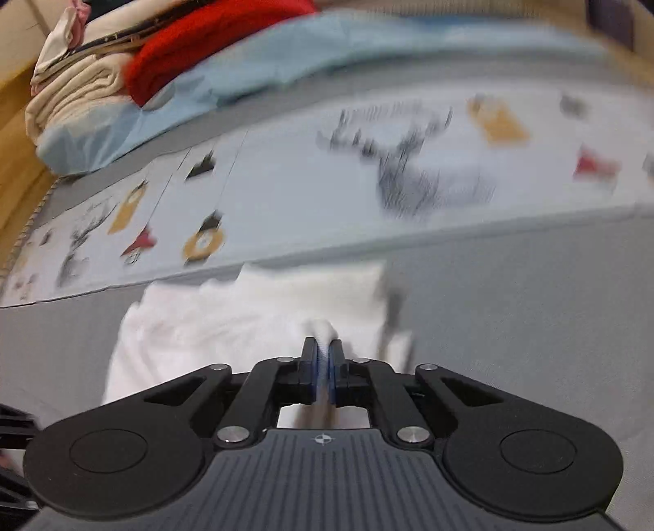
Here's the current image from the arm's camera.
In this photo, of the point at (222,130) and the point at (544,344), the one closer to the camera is the point at (544,344).
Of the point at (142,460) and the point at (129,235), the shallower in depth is the point at (142,460).
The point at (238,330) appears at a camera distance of 19.1cm.
